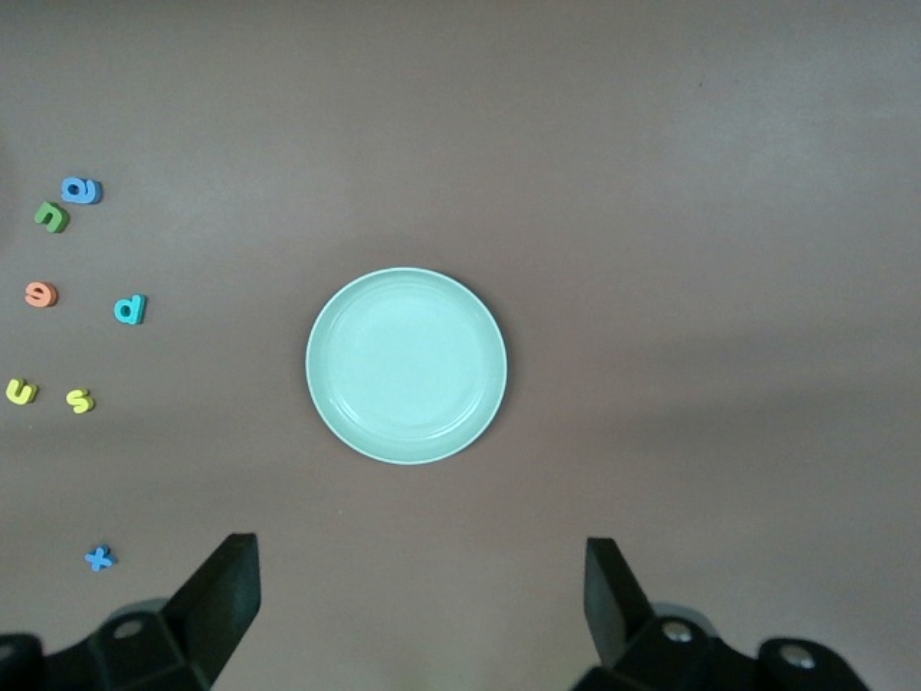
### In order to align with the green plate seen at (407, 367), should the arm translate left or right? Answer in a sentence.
Measured against the claw, the green plate seen at (407, 367) lies left.

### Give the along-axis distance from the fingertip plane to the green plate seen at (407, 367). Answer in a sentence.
For the fingertips to be even with the green plate seen at (407, 367), the arm must advance 40.8 centimeters.

